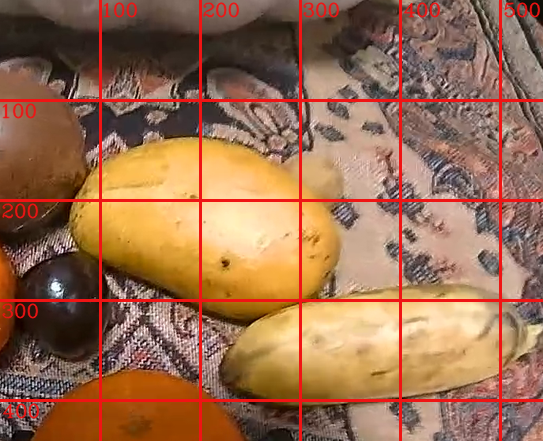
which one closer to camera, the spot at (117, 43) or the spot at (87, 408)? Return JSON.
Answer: {"result": "spot at (87, 408)"}
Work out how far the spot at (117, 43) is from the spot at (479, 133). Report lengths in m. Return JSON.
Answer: {"result_m": 0.168}
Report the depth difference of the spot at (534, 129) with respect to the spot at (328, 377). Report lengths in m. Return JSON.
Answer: {"result_m": 0.115}
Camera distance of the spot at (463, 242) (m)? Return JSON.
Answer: {"result_m": 0.172}
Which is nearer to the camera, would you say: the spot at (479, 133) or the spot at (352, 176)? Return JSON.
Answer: {"result": "spot at (352, 176)"}
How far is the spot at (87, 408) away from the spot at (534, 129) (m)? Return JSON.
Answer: {"result_m": 0.244}
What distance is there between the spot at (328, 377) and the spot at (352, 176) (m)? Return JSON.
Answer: {"result_m": 0.086}
